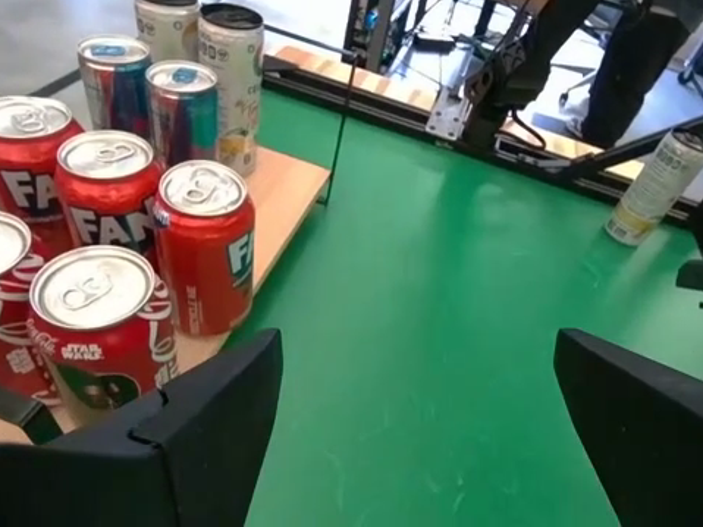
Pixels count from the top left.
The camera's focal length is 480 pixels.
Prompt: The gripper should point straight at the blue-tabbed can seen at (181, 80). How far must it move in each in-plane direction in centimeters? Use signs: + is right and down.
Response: (-16, -7)

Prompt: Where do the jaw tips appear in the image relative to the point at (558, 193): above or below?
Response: below

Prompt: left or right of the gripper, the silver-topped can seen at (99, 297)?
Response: left

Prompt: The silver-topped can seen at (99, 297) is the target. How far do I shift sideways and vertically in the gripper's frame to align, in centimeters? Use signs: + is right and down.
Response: (-14, 4)

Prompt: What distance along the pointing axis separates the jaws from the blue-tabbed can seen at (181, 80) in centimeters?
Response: 30

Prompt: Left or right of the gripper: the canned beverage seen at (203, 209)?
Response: left

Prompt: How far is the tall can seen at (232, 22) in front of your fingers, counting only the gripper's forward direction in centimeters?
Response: 37

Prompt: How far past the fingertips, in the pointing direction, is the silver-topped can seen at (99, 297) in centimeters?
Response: 11

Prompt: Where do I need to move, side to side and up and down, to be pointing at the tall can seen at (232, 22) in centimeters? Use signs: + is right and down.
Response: (-14, -12)

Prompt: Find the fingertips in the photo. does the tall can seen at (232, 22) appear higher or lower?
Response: higher

